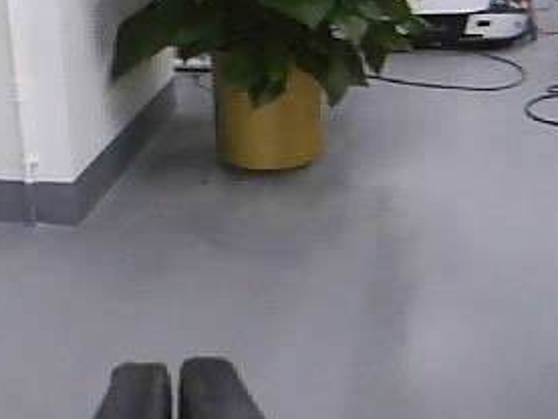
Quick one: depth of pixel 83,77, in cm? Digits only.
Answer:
239.5
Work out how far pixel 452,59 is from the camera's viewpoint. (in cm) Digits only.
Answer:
365.2
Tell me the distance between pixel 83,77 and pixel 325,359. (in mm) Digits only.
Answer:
973
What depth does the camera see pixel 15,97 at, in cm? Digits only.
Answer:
230.9
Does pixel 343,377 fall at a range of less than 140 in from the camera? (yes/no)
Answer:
yes
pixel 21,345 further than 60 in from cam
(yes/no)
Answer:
yes
